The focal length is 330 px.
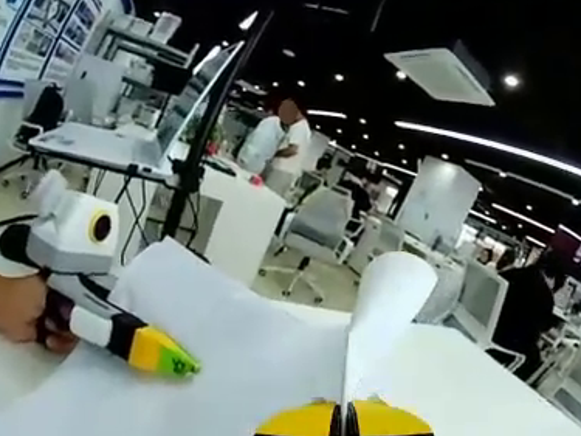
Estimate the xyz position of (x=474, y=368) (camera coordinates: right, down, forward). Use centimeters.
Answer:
(43.1, 35.3, 62.3)

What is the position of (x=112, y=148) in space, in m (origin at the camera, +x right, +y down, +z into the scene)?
(-0.337, -0.137, 0.539)

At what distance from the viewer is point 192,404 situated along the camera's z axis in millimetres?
256

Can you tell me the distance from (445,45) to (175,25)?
12.104 feet

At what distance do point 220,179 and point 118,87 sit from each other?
318.3cm

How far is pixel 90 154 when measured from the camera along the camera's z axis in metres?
0.447

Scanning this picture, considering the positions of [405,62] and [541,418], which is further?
[405,62]

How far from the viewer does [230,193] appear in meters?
1.947

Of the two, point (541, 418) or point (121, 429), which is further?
point (541, 418)

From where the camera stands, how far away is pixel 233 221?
2.000m

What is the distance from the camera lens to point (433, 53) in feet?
8.276

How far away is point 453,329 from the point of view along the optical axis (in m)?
0.864

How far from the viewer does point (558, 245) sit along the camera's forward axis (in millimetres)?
2046

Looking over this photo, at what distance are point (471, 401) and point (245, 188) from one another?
5.594ft

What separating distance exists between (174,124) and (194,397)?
487 mm

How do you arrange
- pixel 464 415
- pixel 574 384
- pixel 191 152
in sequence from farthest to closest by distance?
pixel 574 384 → pixel 191 152 → pixel 464 415

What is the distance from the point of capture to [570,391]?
1.289 meters

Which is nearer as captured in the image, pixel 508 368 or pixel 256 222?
pixel 508 368

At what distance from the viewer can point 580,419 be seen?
3.667ft

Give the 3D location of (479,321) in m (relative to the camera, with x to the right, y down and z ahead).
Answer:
(1.056, 0.574, 1.547)

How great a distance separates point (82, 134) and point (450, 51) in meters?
2.824

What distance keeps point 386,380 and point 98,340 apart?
0.412 meters

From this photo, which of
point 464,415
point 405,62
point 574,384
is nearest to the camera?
point 464,415
